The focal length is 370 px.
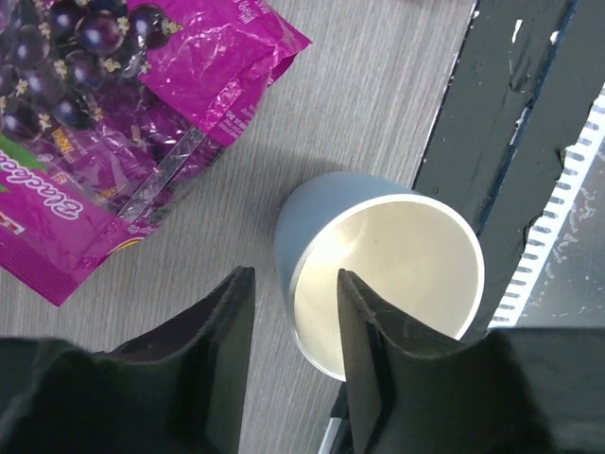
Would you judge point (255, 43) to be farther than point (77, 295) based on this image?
No

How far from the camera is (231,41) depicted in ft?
0.453

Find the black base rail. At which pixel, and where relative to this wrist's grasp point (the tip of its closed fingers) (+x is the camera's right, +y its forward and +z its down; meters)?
[510, 113], offset (0.139, 0.091, -0.093)

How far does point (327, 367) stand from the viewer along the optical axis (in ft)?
0.506

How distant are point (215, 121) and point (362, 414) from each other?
12.1 centimetres

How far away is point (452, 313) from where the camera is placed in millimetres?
166

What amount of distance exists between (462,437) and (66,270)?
0.166 m

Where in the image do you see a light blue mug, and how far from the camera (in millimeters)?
(388,265), 215 millimeters

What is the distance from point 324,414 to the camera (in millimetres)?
296

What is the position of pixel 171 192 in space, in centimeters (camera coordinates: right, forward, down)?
(-5.7, 16.0, -1.6)

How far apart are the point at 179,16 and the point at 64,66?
1.70 inches

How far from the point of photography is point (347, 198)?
151mm

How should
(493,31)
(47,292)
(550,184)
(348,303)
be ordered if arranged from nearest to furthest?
(348,303) < (47,292) < (493,31) < (550,184)

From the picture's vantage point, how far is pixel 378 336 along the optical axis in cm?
7.9

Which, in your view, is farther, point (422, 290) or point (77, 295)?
point (77, 295)

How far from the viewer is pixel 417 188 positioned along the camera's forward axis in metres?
0.247

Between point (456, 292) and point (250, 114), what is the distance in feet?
0.391

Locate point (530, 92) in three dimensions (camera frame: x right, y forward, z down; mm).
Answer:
(147, 238, -89)

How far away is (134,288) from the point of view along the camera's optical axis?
0.232 meters
